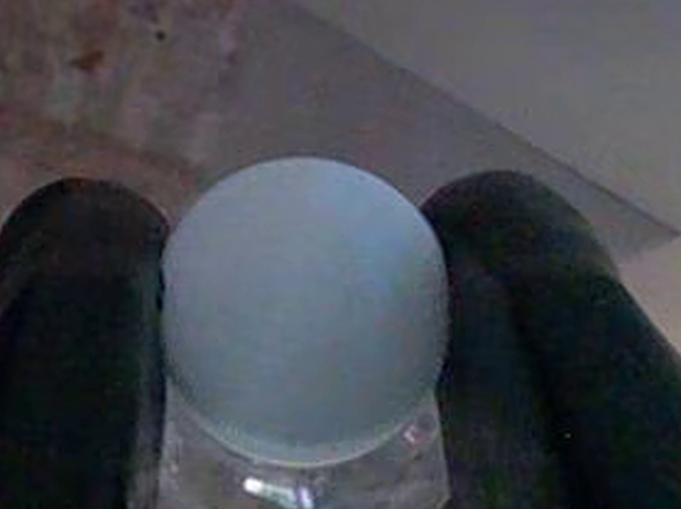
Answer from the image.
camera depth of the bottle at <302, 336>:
0.085 m
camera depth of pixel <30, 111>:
0.653 m
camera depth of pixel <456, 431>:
0.085 m
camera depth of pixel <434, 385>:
0.089 m
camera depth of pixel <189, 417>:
0.090 m
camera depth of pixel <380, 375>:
0.086 m
